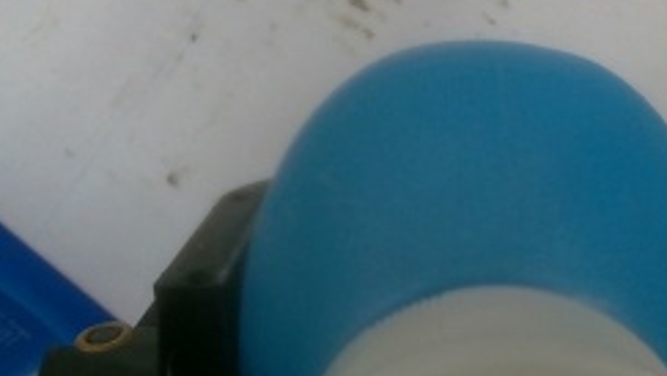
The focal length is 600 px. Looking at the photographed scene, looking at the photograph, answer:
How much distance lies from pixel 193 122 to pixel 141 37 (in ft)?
0.164

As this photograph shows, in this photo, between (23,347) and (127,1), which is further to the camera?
(127,1)

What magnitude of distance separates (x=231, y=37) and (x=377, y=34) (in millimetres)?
74

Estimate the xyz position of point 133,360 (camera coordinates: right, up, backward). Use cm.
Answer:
(-2.2, -2.0, -6.9)

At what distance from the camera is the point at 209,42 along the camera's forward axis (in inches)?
12.33

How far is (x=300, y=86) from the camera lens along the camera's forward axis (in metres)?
0.311

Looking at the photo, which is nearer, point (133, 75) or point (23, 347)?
point (23, 347)

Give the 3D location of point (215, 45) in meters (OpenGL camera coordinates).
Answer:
(-0.059, 0.073, -0.313)

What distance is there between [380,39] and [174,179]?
0.433ft

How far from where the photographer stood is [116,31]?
31.9cm

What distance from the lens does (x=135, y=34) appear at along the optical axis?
12.50 inches

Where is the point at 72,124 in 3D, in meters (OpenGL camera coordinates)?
(-0.137, 0.033, -0.330)

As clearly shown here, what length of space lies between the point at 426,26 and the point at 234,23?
0.097 meters

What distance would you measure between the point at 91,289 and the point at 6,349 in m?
0.072

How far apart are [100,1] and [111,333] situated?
282mm

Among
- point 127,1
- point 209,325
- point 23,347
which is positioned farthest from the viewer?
point 127,1

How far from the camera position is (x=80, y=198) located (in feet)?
1.104

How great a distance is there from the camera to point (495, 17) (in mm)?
293

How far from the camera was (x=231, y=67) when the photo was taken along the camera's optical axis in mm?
314

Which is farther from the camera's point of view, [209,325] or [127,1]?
[127,1]

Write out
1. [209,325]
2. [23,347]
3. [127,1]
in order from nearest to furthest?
[209,325], [23,347], [127,1]

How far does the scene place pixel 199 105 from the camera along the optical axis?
1.049 ft

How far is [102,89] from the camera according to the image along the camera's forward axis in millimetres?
325
